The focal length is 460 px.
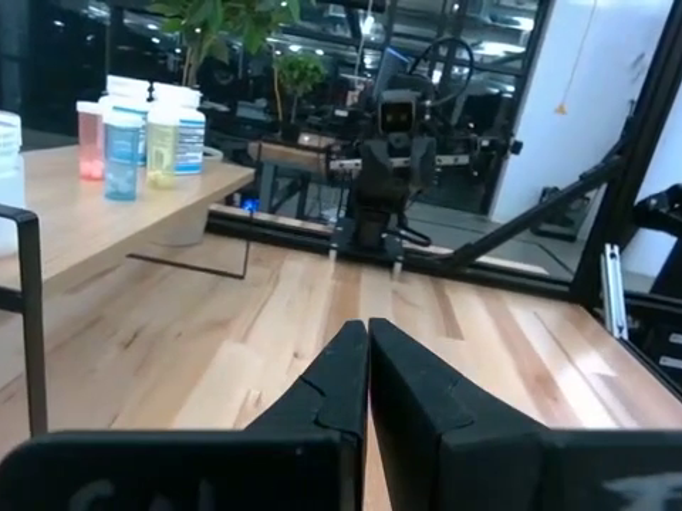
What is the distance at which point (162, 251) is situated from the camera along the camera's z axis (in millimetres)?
649

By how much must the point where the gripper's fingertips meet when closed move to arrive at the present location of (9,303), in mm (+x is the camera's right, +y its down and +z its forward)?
(-147, 0, 78)

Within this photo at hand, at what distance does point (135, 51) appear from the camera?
3.653 metres

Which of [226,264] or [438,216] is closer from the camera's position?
[226,264]

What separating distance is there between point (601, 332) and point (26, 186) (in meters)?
0.716

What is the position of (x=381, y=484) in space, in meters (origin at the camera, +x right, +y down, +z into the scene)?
(0.028, 0.161, 0.320)

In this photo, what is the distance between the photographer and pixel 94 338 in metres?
0.418

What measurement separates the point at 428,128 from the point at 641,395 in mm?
395

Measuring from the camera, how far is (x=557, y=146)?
14.635 ft

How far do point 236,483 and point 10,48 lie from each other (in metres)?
5.098

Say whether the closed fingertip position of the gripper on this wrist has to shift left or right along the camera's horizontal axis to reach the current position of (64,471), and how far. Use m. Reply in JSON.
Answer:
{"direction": "left", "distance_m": 0.028}

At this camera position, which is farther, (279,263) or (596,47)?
(596,47)

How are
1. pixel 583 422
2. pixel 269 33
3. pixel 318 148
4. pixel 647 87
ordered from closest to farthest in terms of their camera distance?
pixel 583 422, pixel 269 33, pixel 647 87, pixel 318 148

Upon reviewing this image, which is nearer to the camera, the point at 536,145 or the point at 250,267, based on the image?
the point at 250,267

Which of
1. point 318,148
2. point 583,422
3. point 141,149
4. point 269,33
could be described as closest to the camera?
point 141,149

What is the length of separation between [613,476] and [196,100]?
1.603ft

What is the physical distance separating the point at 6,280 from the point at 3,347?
0.804ft

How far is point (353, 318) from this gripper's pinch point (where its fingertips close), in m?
0.457

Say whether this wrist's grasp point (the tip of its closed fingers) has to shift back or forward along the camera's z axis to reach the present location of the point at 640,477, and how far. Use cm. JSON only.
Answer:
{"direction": "back", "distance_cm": 7.3}

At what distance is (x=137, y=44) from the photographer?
363.1 centimetres

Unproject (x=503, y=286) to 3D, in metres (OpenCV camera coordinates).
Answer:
(0.268, 0.051, 0.772)

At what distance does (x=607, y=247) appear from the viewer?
732 mm

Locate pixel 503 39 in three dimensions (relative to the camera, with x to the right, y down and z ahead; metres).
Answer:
(1.479, -1.979, 4.260)

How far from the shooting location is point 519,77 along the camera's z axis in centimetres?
433.6

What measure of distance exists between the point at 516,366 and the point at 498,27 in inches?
176.84

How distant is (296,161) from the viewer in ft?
7.004

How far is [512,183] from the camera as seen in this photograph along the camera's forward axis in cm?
464.1
